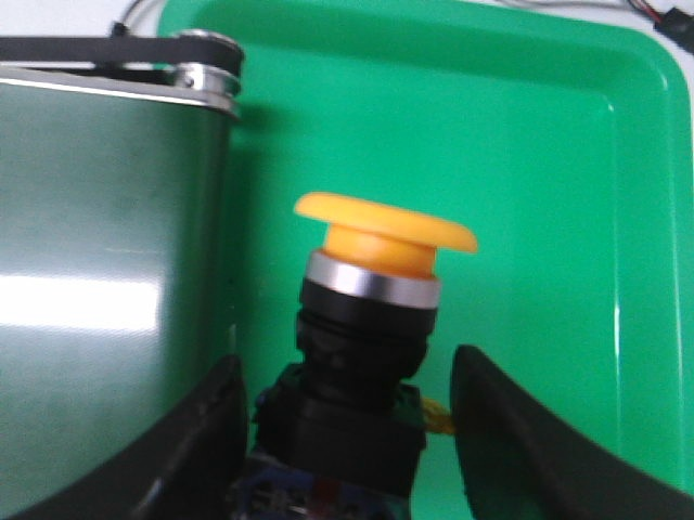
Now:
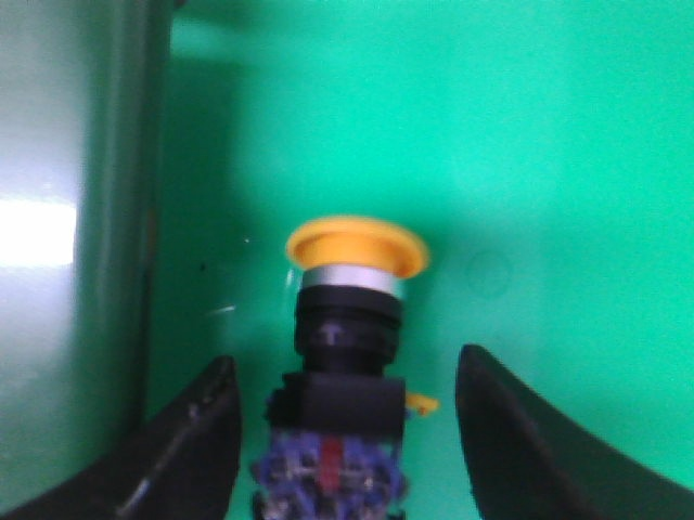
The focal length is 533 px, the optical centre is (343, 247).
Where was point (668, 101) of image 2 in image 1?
[541, 170]
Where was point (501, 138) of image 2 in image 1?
[430, 195]
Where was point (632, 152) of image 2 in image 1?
[519, 204]
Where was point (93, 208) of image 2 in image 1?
[192, 232]
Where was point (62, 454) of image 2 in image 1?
[174, 367]
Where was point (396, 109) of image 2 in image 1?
[360, 178]
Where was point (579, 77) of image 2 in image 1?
[481, 155]
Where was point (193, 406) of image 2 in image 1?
on the gripper
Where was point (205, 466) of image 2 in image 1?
on the gripper
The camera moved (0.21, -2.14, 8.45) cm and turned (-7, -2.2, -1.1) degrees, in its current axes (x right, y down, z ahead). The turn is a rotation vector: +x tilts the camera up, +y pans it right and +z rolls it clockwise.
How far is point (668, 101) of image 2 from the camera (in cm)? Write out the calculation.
Match in image 1: (541, 170)
Lens distortion: small
Without the rotation = (541, 170) rotated by (7, 2.2, 1.1) degrees = (572, 104)
Parallax in x = 572 - 668 = -96 px
Pixels from centre = 572 - 343 = 229 px
Depth = (focal length * move right - pixels from centre * move ahead) / parallax = (533 * 0.21 - 229 * 8.45) / (-96) = (111.93 - 1935.05) / (-96) = -1823.12 / (-96) = 19.0 cm
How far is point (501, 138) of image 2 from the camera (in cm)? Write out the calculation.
Match in image 1: (430, 195)
Lens distortion: small
Without the rotation = (430, 195) rotated by (7, 2.2, 1.1) degrees = (455, 129)
Parallax in x = 455 - 501 = -46 px
Pixels from centre = 455 - 343 = 112 px
Depth = (focal length * move right - pixels from centre * move ahead) / parallax = (533 * 0.21 - 112 * 8.45) / (-46) = (111.93 - 946.4) / (-46) = -834.47 / (-46) = 18.1 cm
